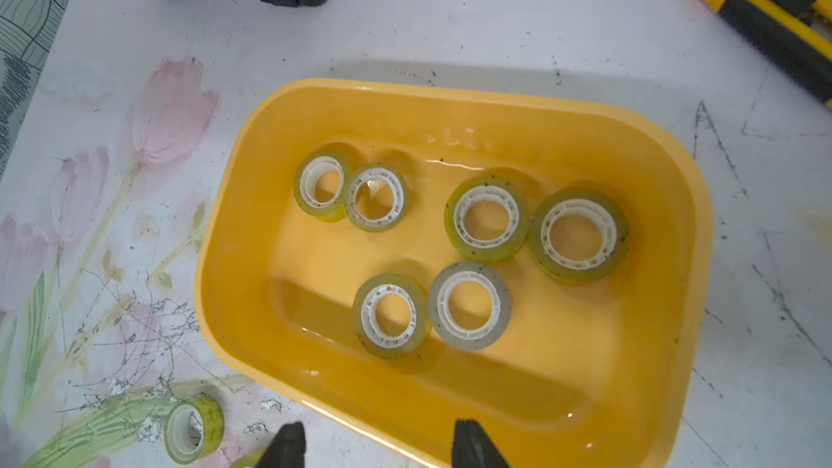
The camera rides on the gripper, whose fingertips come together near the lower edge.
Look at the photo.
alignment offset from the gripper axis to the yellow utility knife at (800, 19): 21.3cm right, 9.4cm up
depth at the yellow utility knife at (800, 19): 18.6cm
